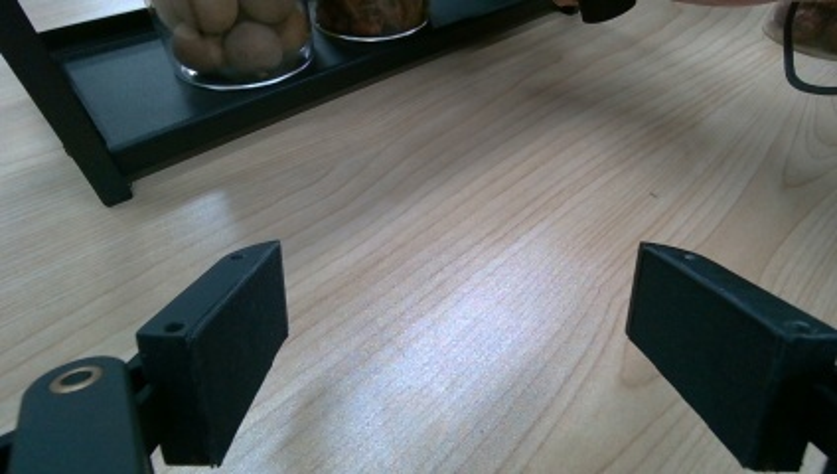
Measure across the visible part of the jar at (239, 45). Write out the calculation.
Real span ~ 7.4 cm
Endpoints: (164, 45), (310, 45)
Apparent span = 310 - 164 = 146 px
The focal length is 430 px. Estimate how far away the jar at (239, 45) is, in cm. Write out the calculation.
Depth = focal length * real span / apparent span = 430 * 7.4 / 146 = 21.8 cm
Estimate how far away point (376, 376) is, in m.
0.141
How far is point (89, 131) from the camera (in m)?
0.164
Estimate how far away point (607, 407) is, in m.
0.136
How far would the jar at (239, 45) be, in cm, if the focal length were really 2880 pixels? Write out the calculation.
Depth = focal length * real span / apparent span = 2880 * 7.4 / 146 = 146.0 cm
